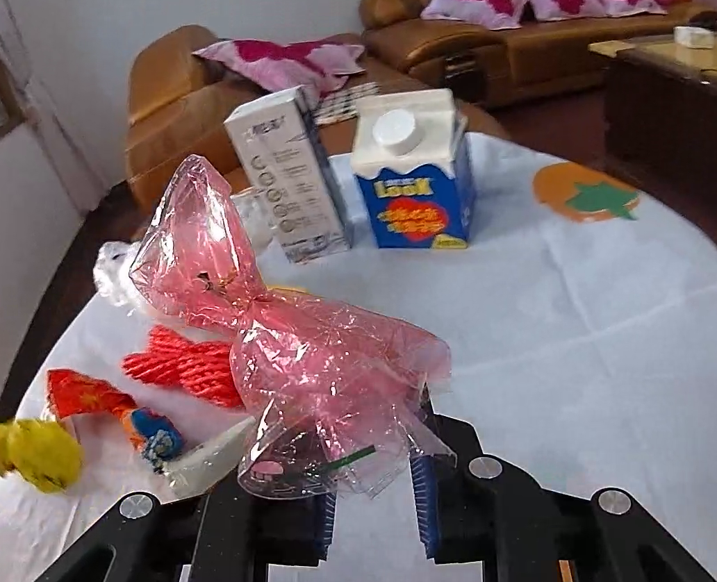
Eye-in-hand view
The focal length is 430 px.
Estimate depth: the spot at (570, 16). Tell me briefly.
Its depth is about 70.3 inches.

I need the depth offset of the spot at (373, 89) relative to the yellow bag seen at (33, 452), please. Tell me briefly.
I'd say 50.2 inches.

Which lies at the greater depth: the pink cellophane wrapper seen at (303, 341) or the spot at (681, 132)? Tell me briefly.
the spot at (681, 132)

Taking depth into account, what's the distance between the pink cellophane wrapper seen at (303, 341) and the yellow bag seen at (33, 452)? Tell me briefly.
Roughly 5.4 inches in a straight line.

Guess how far the spot at (74, 46) is from the lens. Tell me briefly.
It's about 72.8 inches away.

How far off is the spot at (39, 484) from whoever took this picture? Tell me briefly.
That's 5.0 inches.

What is the distance between the spot at (681, 132) and the spot at (211, 423), measured point to point? Tell me briefly.
Close to 57.0 inches.

From this vantage point, how far off is the spot at (349, 368)? Tell me briefly.
The camera is 3.4 inches from the spot at (349, 368).

